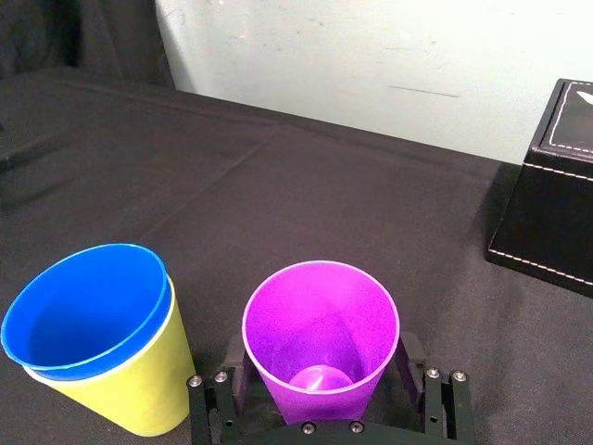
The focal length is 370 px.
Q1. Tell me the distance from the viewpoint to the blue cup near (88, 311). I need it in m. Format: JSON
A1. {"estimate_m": 0.182}

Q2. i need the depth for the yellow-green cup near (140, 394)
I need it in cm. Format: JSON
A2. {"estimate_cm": 15.6}

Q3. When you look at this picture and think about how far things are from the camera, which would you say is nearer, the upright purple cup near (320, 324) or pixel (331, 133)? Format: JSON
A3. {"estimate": "upright purple cup near (320, 324)"}

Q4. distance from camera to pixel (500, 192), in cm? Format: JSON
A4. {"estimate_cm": 33.6}

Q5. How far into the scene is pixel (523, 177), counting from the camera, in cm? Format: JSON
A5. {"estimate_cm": 22.3}

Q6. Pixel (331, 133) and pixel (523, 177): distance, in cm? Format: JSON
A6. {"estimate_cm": 25.1}

